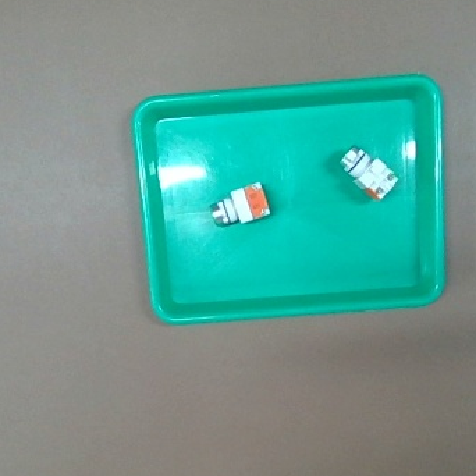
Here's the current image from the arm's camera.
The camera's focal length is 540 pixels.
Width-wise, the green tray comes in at 13.0 inches.
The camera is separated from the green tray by 24.8 inches.
